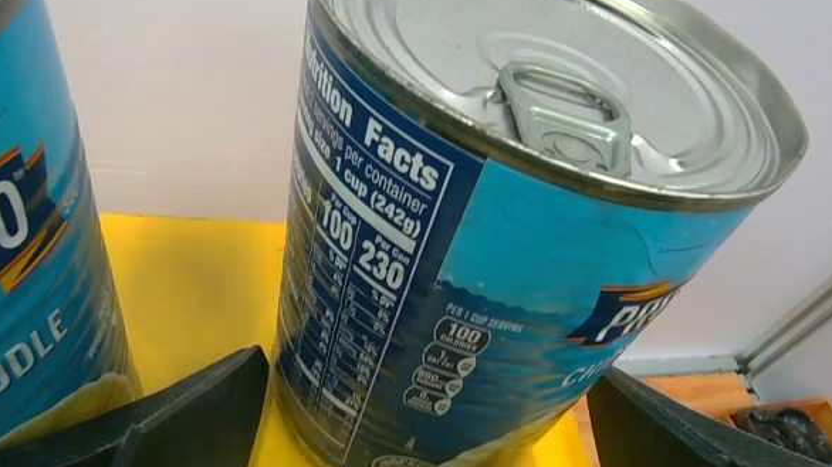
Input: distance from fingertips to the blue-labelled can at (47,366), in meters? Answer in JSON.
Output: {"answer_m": 0.087}
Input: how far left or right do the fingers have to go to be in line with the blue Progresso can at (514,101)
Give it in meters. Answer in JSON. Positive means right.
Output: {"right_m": 0.013}
